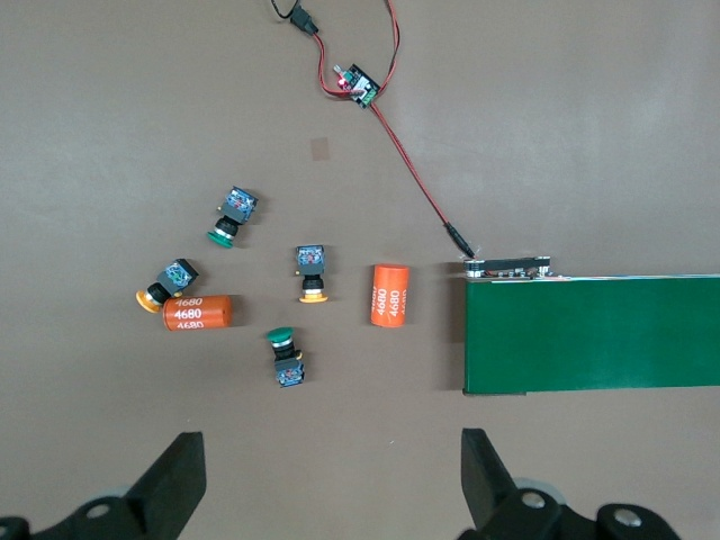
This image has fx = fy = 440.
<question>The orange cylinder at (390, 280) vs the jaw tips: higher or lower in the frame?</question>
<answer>In the frame, the orange cylinder at (390, 280) appears higher than the jaw tips.</answer>
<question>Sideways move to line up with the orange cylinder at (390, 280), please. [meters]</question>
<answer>About 0.045 m right.</answer>
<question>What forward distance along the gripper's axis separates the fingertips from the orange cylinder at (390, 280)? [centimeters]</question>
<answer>The orange cylinder at (390, 280): 41.5 cm.</answer>
